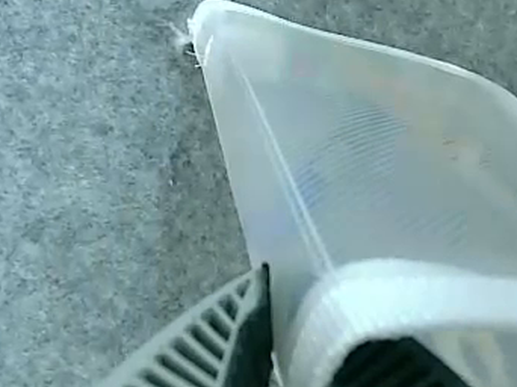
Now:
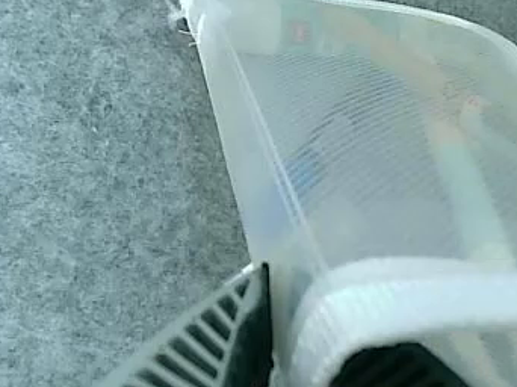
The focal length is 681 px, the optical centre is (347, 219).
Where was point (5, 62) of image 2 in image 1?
[101, 104]
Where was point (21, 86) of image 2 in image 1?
[112, 129]
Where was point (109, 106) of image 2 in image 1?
[190, 162]
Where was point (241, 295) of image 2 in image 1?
on the gripper
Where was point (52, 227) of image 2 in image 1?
[112, 267]
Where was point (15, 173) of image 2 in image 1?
[89, 209]
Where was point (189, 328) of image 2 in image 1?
on the gripper
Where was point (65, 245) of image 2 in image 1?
[122, 287]
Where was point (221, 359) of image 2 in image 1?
on the gripper
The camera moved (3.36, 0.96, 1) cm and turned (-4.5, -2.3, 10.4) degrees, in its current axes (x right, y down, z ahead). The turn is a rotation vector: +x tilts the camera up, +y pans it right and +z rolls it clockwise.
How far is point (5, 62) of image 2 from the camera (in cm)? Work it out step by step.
Same point in image 1: (101, 104)
Lens distortion: small
Corrected for the turn = (101, 104) rotated by (4.5, 2.3, -10.4) degrees = (107, 95)
Disparity in x = 107 - 5 = 102 px
Pixels from centre = 107 - 347 = -240 px
Depth = (focal length * move right - pixels from centre * move ahead) / disparity = (681 * 3.36 - (-240) * 1) / 102 = (2288.16 - (-240)) / 102 = 2528.16 / 102 = 24.8 cm
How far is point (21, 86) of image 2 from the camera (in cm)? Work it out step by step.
Same point in image 1: (112, 129)
Lens distortion: small
Corrected for the turn = (112, 129) rotated by (4.5, 2.3, -10.4) degrees = (123, 117)
Disparity in x = 123 - 21 = 102 px
Pixels from centre = 123 - 347 = -224 px
Depth = (focal length * move right - pixels from centre * move ahead) / disparity = (681 * 3.36 - (-224) * 1) / 102 = (2288.16 - (-224)) / 102 = 2512.16 / 102 = 24.6 cm
